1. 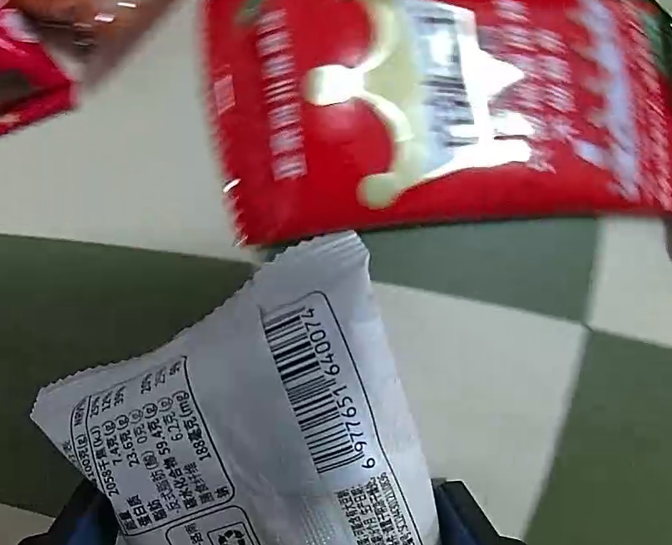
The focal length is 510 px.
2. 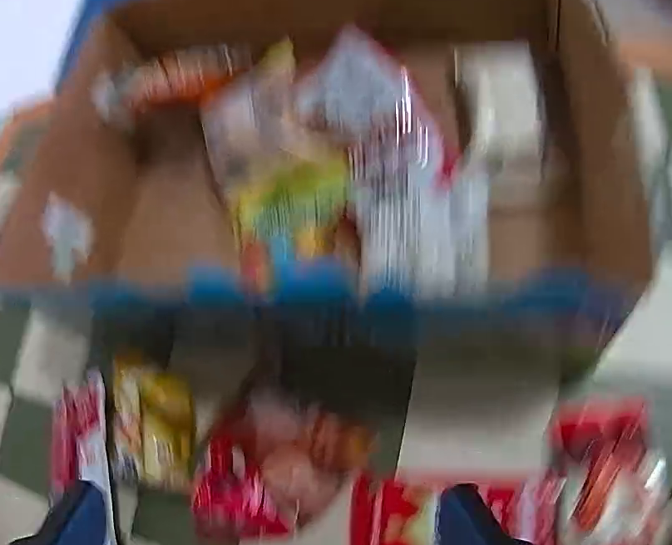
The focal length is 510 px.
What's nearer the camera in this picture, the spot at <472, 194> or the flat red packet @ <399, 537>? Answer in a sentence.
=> Of the spot at <472, 194> and the flat red packet @ <399, 537>, nearest the camera position is the flat red packet @ <399, 537>.
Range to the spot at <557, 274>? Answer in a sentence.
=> As far as I can tell, the spot at <557, 274> is 29.3 cm from the camera.
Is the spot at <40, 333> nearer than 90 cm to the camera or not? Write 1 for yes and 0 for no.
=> 1
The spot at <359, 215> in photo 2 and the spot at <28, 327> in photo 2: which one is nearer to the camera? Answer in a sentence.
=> The nearer to the camera, of the spot at <359, 215> in photo 2 and the spot at <28, 327> in photo 2, is the spot at <359, 215> in photo 2.
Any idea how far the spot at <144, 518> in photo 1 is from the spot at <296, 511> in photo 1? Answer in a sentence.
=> Between the spot at <144, 518> in photo 1 and the spot at <296, 511> in photo 1, the distance is 3.1 cm.
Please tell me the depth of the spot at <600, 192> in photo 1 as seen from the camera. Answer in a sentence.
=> The distance between the lens and the spot at <600, 192> in photo 1 is 11.6 cm.
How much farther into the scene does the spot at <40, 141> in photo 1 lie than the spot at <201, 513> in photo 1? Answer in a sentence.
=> The difference in camera distance, the spot at <40, 141> in photo 1 minus the spot at <201, 513> in photo 1, is 2.3 cm.
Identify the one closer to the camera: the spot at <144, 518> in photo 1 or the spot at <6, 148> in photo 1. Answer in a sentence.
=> In the depth comparison of the spot at <144, 518> in photo 1 and the spot at <6, 148> in photo 1, the closer one is the spot at <144, 518> in photo 1.
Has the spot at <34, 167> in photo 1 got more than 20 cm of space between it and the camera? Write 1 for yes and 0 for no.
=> 0
